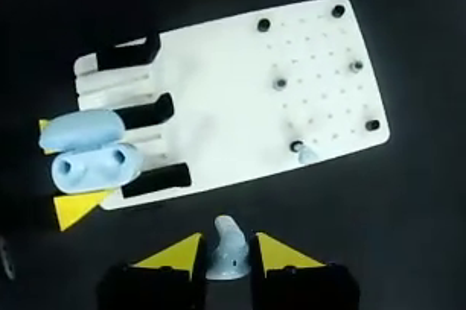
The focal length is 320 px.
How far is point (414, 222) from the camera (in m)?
0.30
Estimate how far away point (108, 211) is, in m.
0.30
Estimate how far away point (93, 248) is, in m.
0.29
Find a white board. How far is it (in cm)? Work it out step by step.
Pixel: (233, 128)
Opposite edges: (211, 21), (248, 179)
Span in the image = sqrt((248 - 211)**2 + (179 - 21)**2) = 162 px
Real span ~ 15.9 cm
Depth = focal length * real span / span in the image = 320 * 15.9 / 162 = 31.4 cm
